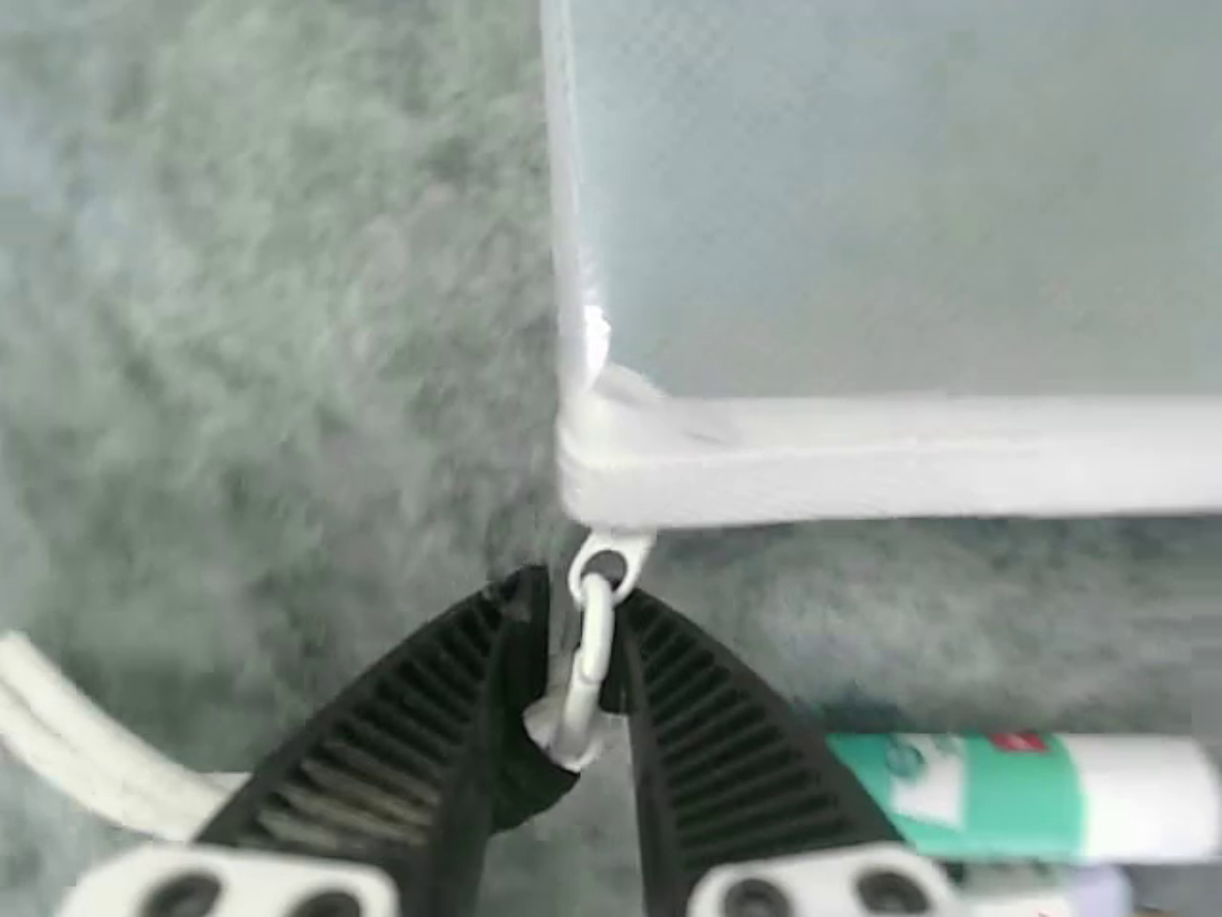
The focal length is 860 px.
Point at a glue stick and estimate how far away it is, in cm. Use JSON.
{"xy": [1022, 799], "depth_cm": 14.0}
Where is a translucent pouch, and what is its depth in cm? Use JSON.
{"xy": [860, 213], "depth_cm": 12.5}
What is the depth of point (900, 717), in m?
0.15
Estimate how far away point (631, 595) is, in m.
0.13
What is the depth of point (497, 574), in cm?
15.1
